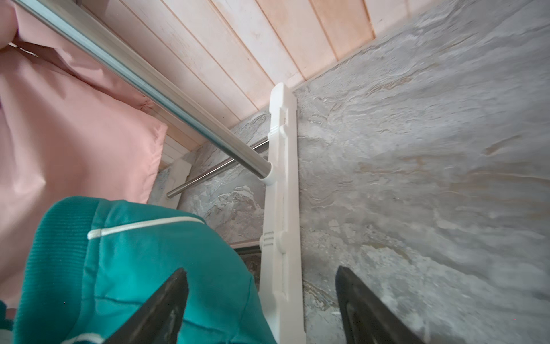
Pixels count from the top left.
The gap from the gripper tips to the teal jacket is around 97 mm.
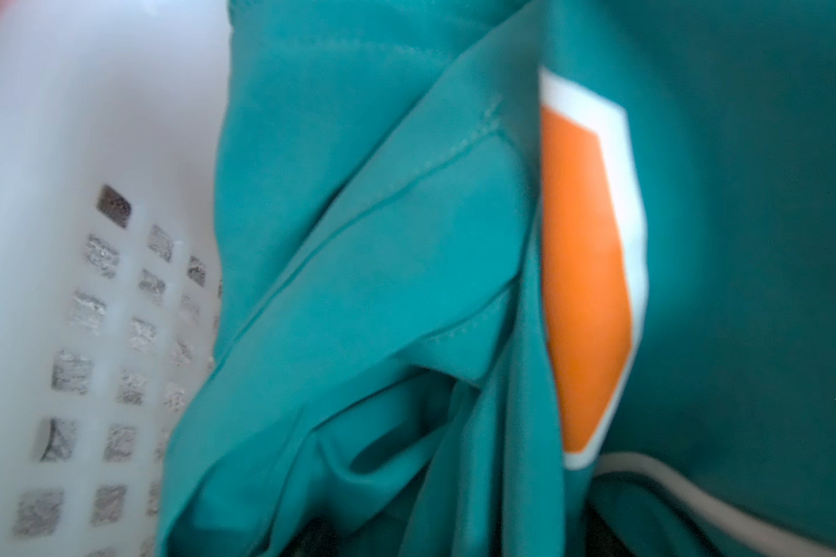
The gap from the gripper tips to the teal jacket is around 78 mm.
